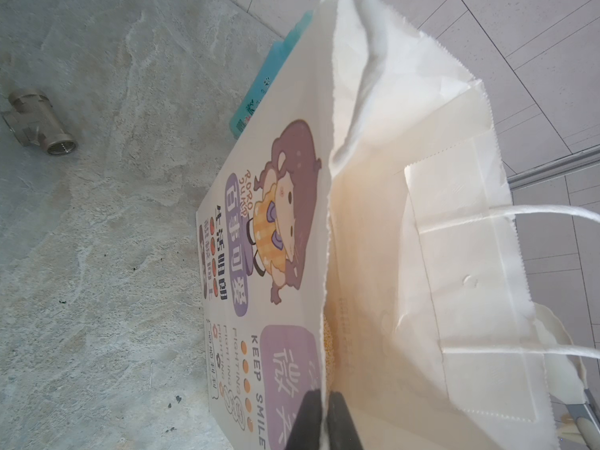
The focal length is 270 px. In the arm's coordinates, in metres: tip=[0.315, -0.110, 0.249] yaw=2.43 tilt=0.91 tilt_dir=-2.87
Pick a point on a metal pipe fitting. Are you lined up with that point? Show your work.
Metal pipe fitting: pixel (34, 123)
Spot straight below the gripper: (286, 387)
Gap right in the picture ≈ -0.144 m
Gap up in the picture ≈ 0.184 m
Picture right, in the arm's axes = (cos(yaw), sin(yaw)) = (cos(2.43), sin(2.43)) = (-0.757, 0.653)
Picture up, in the arm's axes = (-sin(yaw), cos(yaw)) = (-0.653, -0.757)
Move = gap right × picture right + gap up × picture up = -0.144 × (-0.757, 0.653) + 0.184 × (-0.653, -0.757) = (-0.011, -0.233) m
Goal = tip + move = (0.315, -0.110) + (-0.011, -0.233) = (0.304, -0.343) m
Length of the move = √((-0.011)² + (-0.233)²) = 0.233 m
Lined up (within 0.02 m)? 0.233 ≥ 0.02, so no
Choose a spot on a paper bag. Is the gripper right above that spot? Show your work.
Paper bag: pixel (297, 234)
Spot straight below the gripper: (286, 387)
Gap right in the picture ≈ -0.004 m
Gap up in the picture ≈ 0.058 m
Picture right, in the arm's axes = (cos(yaw), sin(yaw)) = (cos(2.43), sin(2.43)) = (-0.757, 0.653)
Picture up, in the arm's axes = (-sin(yaw), cos(yaw)) = (-0.653, -0.757)
Move = gap right × picture right + gap up × picture up = -0.004 × (-0.757, 0.653) + 0.058 × (-0.653, -0.757) = (-0.035, -0.047) m
Goal = tip + move = (0.315, -0.110) + (-0.035, -0.047) = (0.280, -0.157) m
Length of the move = √((-0.035)² + (-0.047)²) = 0.059 m
Lined up (within 0.02 m)? 0.059 ≥ 0.02, so no
